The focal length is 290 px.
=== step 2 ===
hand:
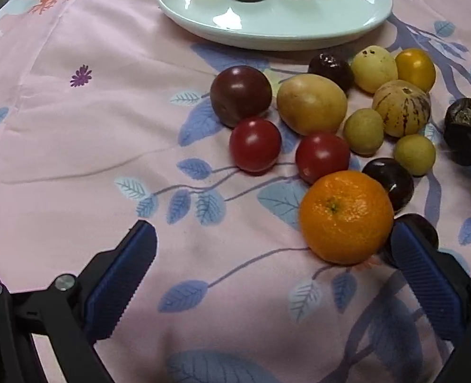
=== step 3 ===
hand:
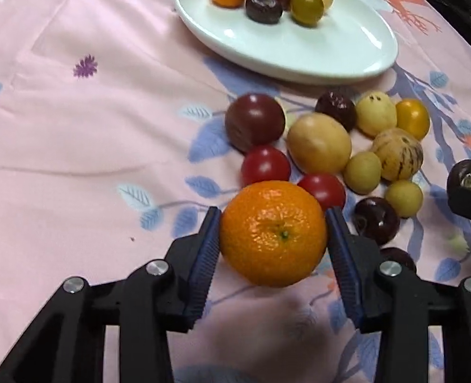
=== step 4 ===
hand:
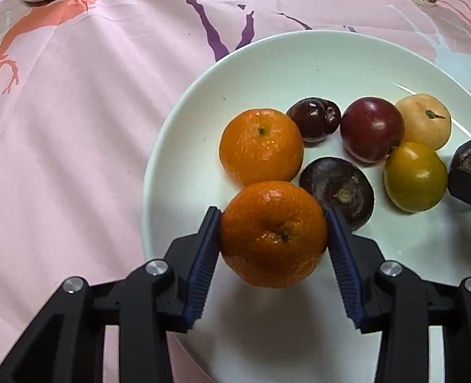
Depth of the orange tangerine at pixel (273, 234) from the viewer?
About 4.1 inches
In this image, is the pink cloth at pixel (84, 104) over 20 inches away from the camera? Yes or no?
No
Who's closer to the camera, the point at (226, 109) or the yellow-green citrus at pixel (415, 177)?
The yellow-green citrus at pixel (415, 177)
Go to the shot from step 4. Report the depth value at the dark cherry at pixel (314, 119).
About 6.1 inches
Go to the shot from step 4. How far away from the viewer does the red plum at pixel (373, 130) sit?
About 5.8 inches
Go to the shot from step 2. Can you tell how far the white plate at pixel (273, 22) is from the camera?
About 9.5 inches
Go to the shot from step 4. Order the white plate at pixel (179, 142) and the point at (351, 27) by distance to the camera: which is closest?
The white plate at pixel (179, 142)
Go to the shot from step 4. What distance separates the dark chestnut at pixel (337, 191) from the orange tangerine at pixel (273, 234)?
About 2.2 inches
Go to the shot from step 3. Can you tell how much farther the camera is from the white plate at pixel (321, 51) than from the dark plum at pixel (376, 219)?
About 4.0 inches
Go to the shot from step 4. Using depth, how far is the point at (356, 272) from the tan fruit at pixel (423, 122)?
About 5.2 inches
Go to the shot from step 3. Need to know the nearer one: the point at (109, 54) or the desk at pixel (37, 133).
The desk at pixel (37, 133)
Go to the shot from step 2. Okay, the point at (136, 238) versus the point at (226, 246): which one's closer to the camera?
The point at (136, 238)
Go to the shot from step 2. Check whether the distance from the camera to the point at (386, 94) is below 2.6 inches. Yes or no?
No
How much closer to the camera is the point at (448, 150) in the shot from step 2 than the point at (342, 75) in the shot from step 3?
1.4 inches
